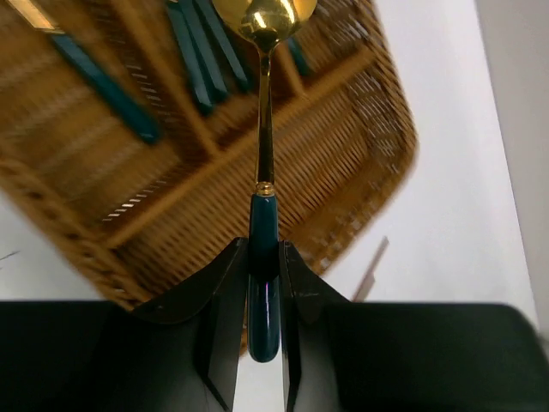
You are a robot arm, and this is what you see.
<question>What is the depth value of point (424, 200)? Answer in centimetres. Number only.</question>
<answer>45.7</answer>
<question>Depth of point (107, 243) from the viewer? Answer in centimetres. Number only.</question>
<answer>18.6</answer>
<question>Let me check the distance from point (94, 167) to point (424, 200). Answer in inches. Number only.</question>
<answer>15.7</answer>
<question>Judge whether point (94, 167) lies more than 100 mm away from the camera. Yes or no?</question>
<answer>yes</answer>
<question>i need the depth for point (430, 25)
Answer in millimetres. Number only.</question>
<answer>418</answer>
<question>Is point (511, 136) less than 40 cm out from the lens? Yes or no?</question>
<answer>no</answer>
